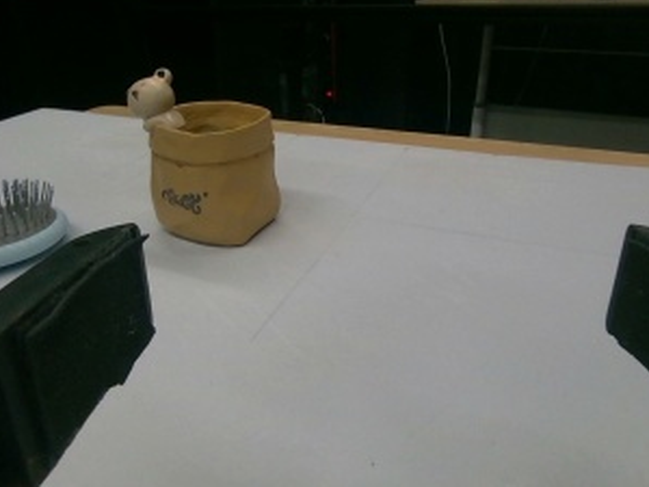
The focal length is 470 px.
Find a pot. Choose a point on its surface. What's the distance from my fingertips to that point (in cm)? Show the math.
Where the fingertips would meet: at (375, 254), depth: about 11.2 cm
Pot: at (217, 174), depth: about 27.9 cm
Forward = object depth - fingertip depth = 27.9 - 11.2 = 16.7 cm
Right of the fingertips: about -8.1 cm
Down from the fingertips: about -3.8 cm
Straight-line distance = sqrt(forward^2 + right^2 + down^2) = sqrt(16.7^2 + (-8.1)^2 + (-3.8)^2) = 18.9 cm
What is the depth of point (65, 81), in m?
1.41
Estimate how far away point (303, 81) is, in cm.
201.0
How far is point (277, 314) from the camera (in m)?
0.24
